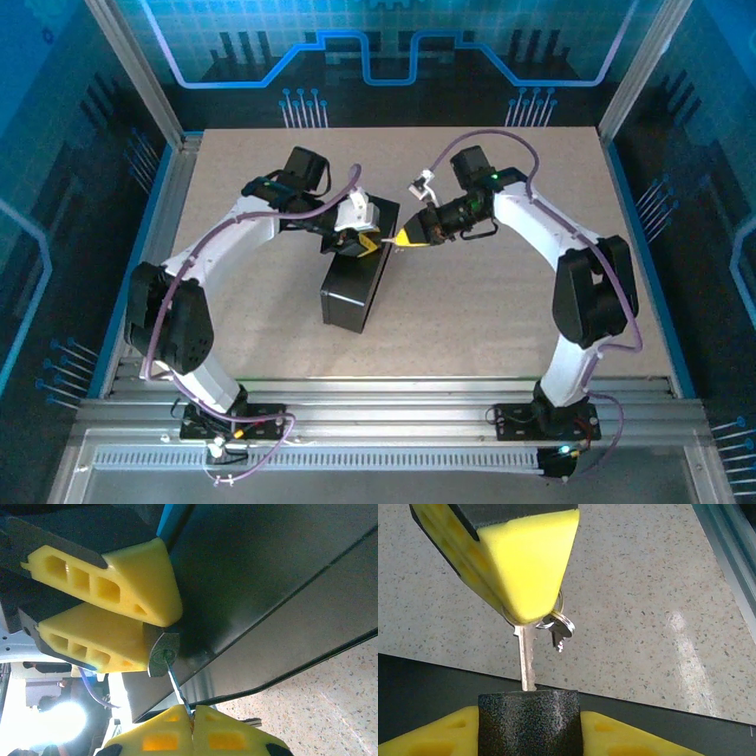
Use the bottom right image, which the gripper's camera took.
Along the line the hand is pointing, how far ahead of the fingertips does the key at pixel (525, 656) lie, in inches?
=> Around 0.7 inches forward.
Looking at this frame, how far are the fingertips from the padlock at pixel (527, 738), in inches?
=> It measures 0.4 inches.
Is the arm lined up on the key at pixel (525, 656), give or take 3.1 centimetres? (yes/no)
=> yes
